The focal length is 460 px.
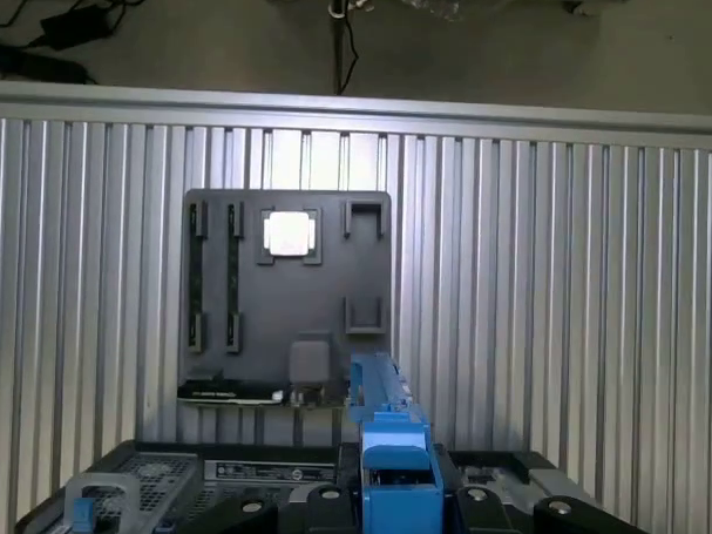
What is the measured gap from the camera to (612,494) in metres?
0.474

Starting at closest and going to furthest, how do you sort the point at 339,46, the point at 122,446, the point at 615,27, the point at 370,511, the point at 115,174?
the point at 370,511 → the point at 122,446 → the point at 115,174 → the point at 339,46 → the point at 615,27

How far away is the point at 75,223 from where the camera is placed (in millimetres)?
458

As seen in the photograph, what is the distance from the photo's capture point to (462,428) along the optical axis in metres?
0.469

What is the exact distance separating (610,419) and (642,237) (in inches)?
7.75

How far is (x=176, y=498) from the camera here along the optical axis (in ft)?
1.184

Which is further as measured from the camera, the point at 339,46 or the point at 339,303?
the point at 339,46

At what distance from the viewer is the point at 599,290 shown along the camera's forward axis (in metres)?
0.486

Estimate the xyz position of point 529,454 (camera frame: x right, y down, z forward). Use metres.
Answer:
(0.173, 0.187, 0.452)

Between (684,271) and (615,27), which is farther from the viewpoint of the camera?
(615,27)

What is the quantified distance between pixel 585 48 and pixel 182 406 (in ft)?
4.971

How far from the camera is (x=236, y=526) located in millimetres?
85

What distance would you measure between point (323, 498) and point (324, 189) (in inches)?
15.77

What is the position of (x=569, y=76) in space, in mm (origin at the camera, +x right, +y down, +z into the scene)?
(642, -572, 1391)

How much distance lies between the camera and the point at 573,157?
1.624ft

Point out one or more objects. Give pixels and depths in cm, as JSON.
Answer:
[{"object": "grey tray", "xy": [286, 297], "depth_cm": 46.0}, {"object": "ribbed table", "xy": [565, 285], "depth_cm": 48.8}, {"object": "square chip", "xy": [289, 235], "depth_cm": 45.0}]

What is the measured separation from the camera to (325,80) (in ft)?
4.410

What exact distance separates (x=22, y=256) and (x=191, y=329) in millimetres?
193
